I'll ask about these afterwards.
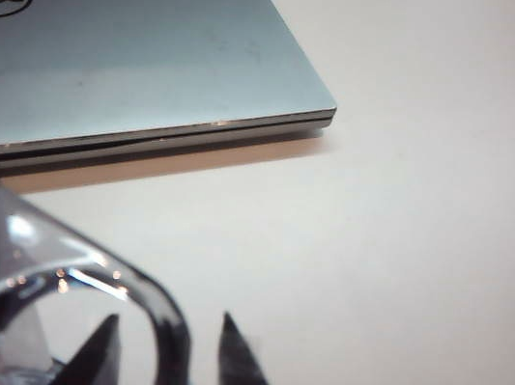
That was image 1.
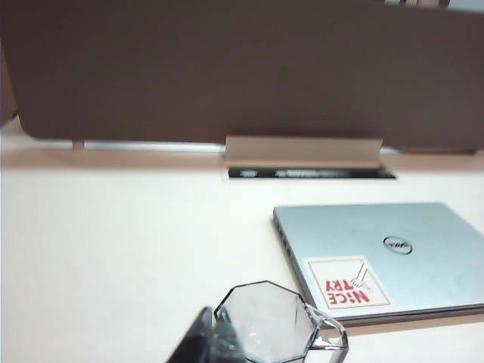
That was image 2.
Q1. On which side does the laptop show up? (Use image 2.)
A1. right

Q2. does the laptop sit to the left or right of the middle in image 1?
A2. left

